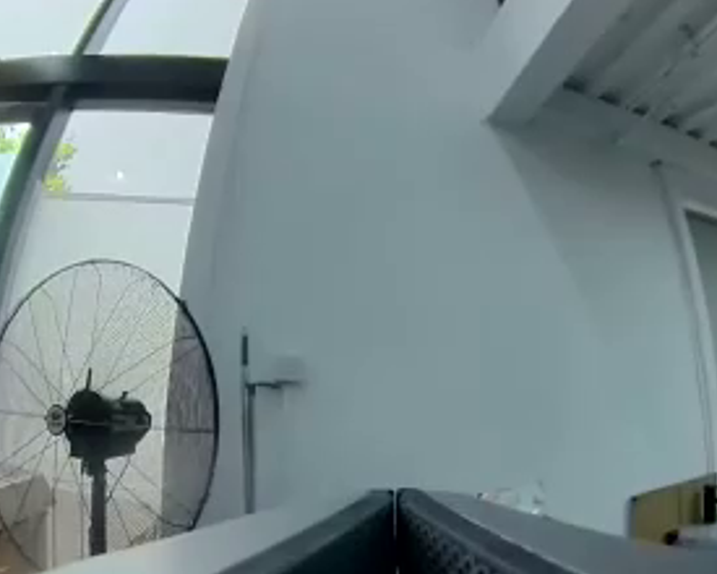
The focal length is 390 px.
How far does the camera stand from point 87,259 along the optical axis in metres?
1.626

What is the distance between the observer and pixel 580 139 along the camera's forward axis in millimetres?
2040

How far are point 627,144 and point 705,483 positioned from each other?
207.0cm

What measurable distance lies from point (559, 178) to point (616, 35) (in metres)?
0.856

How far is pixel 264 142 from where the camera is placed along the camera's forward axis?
61.65 inches

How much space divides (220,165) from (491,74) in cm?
141.6

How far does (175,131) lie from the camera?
1.909m

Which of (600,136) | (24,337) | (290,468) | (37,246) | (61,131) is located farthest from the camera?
(600,136)

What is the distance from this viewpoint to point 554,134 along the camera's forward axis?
78.17 inches

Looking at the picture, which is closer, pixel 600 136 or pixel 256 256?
pixel 256 256

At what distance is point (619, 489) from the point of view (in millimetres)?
1459

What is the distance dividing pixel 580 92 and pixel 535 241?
1.131 m

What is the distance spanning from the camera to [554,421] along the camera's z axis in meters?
1.482

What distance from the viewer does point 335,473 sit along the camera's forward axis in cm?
123.7

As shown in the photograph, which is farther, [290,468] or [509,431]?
[509,431]

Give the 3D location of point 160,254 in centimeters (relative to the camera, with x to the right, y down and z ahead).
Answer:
(-89.1, -14.8, 169.7)

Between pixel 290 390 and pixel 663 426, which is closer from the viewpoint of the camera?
pixel 290 390

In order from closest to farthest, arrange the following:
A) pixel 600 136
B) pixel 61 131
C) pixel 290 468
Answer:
pixel 290 468, pixel 61 131, pixel 600 136

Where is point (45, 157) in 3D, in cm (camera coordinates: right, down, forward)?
(-161.5, -66.5, 172.3)

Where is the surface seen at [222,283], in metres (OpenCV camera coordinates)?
(-0.474, -0.015, 1.356)

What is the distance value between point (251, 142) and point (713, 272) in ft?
10.063

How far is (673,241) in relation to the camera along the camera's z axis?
2.031m

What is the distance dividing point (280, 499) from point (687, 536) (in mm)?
1981
